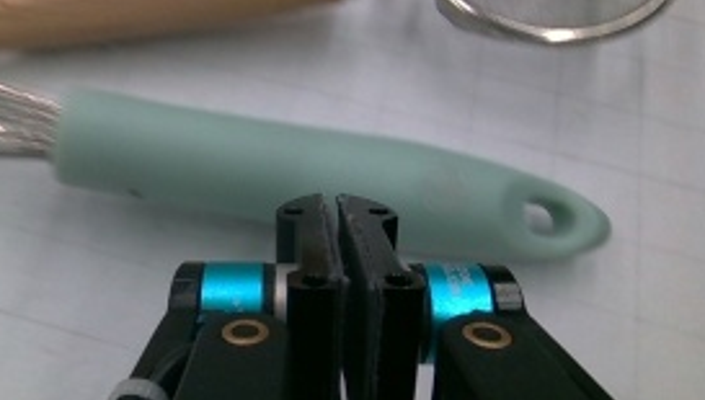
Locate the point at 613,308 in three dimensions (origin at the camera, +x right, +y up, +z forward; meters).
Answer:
(0.063, -0.027, 0.147)

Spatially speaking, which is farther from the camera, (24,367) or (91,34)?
(91,34)

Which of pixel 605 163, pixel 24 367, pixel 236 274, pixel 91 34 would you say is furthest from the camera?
pixel 605 163

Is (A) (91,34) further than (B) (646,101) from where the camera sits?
No

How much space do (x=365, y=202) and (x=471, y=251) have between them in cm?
4.0

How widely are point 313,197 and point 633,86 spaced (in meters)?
0.120

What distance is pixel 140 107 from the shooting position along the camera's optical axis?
125 millimetres

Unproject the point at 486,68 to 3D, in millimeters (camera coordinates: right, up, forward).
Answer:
(38, 38, 169)

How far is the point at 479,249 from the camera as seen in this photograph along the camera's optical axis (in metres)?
0.131

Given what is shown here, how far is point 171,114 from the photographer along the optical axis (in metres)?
0.126

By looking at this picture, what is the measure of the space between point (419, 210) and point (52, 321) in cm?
8.8

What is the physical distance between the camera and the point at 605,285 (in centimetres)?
14.9

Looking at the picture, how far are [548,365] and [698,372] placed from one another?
9.9cm

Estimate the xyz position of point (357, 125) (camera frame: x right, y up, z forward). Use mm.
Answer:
(1, 20, 155)

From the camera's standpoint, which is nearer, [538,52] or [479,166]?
[479,166]

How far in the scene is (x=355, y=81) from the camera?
16.0 centimetres

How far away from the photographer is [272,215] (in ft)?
0.416

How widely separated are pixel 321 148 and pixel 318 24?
0.061m

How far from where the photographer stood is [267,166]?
0.411 ft

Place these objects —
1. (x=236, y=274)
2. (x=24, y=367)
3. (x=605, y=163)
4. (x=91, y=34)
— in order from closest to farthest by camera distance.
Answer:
(x=236, y=274), (x=24, y=367), (x=91, y=34), (x=605, y=163)

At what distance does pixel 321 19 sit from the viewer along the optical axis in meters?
0.167

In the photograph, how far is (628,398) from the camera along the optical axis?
5.45 inches

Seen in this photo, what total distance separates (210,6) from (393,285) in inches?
3.84
